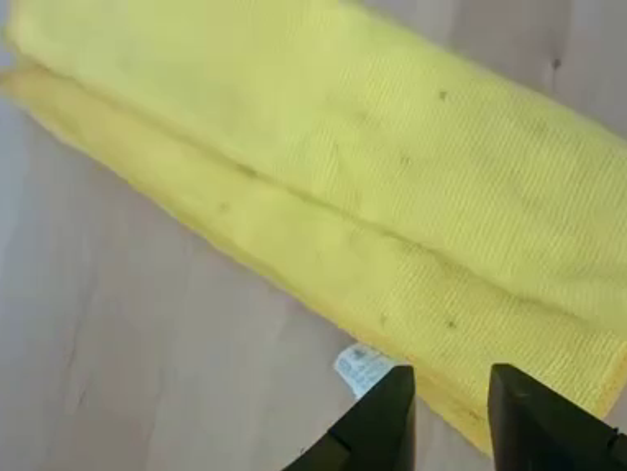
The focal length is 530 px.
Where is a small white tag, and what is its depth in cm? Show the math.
Location: (360, 368)
Opposite edges: (343, 382), (375, 351)
Size in pixels = sqrt((375 - 343)^2 + (382 - 351)^2) = 45 px
Real size ≈ 1.8 cm
Distance from the camera = focal length * real size / size in pixels = 530 * 1.8 / 45 = 21.2 cm
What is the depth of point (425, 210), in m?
0.207
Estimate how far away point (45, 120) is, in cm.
24.8
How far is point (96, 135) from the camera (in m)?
0.244
